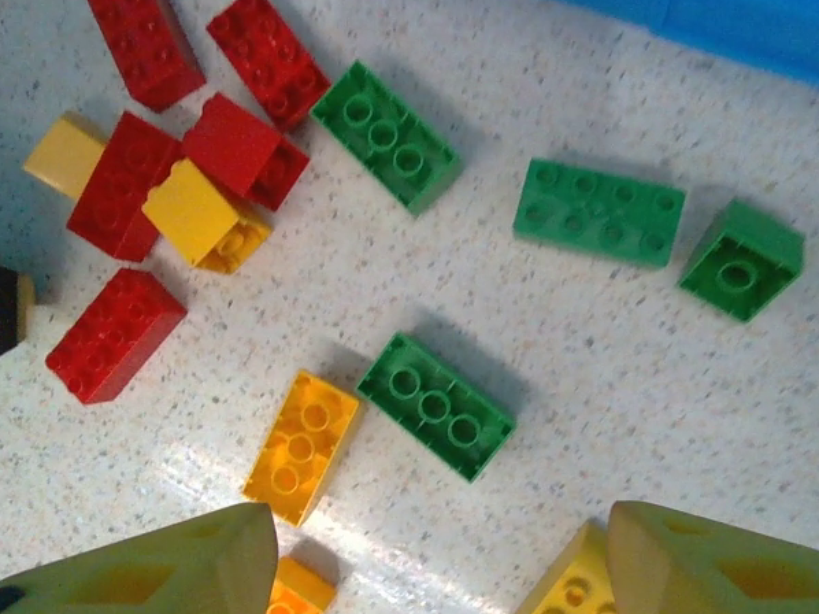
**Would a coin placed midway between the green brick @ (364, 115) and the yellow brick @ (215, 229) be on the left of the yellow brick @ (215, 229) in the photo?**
no

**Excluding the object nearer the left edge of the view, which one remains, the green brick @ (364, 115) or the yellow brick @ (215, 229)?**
the green brick

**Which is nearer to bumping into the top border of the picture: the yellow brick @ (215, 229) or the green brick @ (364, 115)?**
the green brick

